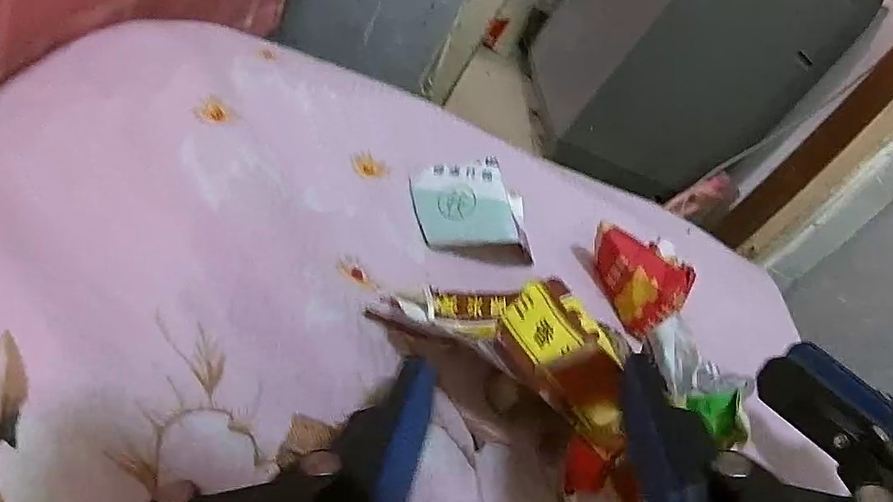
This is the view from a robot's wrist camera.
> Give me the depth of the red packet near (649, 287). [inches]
8.1 in
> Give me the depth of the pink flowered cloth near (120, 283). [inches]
4.0 in
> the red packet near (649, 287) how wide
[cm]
4.1 cm
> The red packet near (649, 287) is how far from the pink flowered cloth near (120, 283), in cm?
19.0 cm
